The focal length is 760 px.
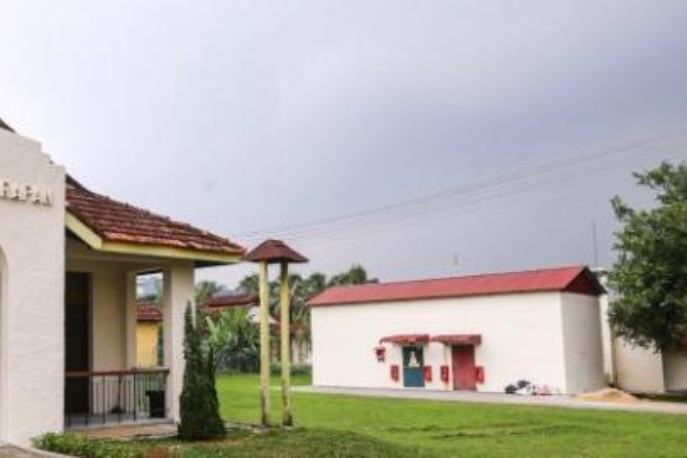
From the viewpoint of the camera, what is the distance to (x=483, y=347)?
34203 millimetres

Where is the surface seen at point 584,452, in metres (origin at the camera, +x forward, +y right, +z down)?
(14.90, 4.15, 4.06)

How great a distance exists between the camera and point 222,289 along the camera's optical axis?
65.4 meters

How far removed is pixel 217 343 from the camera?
146 feet

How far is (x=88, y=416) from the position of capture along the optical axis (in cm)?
1329

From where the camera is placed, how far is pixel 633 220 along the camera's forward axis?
101ft

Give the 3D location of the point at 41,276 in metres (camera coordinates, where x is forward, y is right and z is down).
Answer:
(10.51, -4.43, 0.70)

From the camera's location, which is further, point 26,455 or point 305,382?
point 305,382

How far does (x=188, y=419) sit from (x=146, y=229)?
355 centimetres

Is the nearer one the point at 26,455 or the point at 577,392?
the point at 26,455

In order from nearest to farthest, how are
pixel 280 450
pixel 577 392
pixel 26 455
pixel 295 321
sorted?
pixel 26 455, pixel 280 450, pixel 577 392, pixel 295 321

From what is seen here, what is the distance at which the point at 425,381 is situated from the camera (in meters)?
35.3

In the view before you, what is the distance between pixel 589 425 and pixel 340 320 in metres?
19.1

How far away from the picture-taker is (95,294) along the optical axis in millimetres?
14036

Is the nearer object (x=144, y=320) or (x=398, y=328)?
(x=144, y=320)

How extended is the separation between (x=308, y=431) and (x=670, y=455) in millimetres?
6394

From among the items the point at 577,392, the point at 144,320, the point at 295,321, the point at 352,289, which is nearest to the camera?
the point at 144,320

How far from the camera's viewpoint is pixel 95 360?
45.7 ft

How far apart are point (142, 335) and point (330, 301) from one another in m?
9.93

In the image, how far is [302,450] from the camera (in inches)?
464

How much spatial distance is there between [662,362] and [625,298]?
7.56m

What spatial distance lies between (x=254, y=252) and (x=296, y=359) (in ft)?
145

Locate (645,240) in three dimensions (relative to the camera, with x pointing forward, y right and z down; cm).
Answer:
(3012, 1027, 50)
